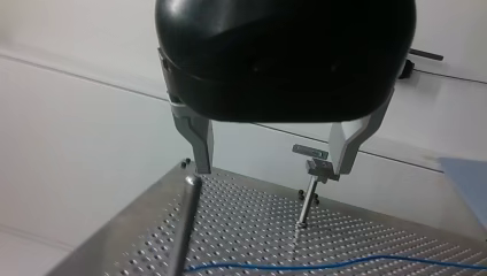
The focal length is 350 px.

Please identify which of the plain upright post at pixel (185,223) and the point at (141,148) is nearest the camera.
the plain upright post at pixel (185,223)
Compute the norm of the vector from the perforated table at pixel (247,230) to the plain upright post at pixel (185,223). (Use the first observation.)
28.7 centimetres
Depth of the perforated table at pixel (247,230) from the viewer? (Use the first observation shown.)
50.4 centimetres
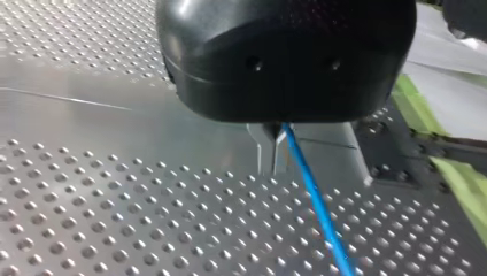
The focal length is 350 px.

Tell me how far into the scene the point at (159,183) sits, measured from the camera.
28.8 centimetres
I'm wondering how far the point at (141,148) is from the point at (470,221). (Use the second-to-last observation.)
111.6 centimetres
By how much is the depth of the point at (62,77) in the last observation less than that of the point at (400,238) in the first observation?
23.6 centimetres
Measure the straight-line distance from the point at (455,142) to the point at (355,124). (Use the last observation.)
14.0 centimetres
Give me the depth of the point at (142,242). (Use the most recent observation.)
24.5 centimetres
